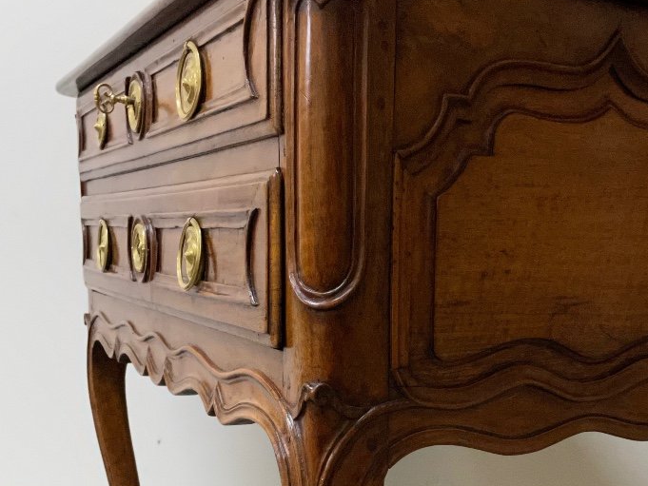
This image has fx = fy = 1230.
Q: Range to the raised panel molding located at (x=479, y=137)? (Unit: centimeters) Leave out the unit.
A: 115.4
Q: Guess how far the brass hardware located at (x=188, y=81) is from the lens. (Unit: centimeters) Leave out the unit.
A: 128.6
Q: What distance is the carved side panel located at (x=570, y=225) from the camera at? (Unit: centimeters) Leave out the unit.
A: 122.3
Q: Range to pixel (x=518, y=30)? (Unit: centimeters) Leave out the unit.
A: 115.7
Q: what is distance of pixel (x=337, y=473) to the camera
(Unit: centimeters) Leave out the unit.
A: 113.1
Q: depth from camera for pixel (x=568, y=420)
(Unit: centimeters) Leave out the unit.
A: 127.2
